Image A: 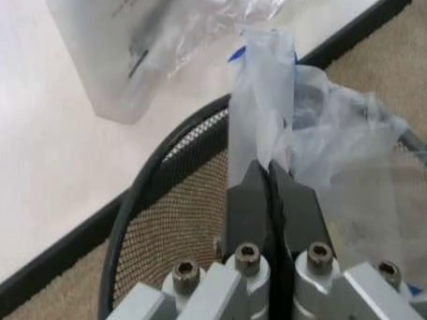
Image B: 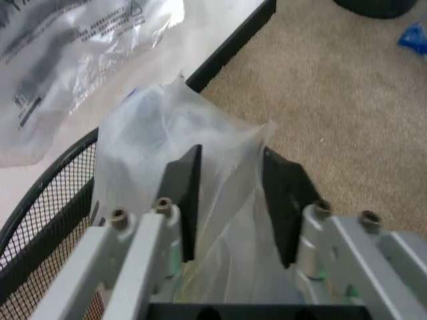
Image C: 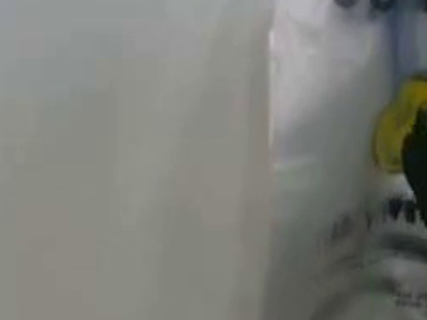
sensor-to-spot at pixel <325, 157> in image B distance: 44.4 cm.
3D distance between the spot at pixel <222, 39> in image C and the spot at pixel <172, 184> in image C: 9.6 cm.
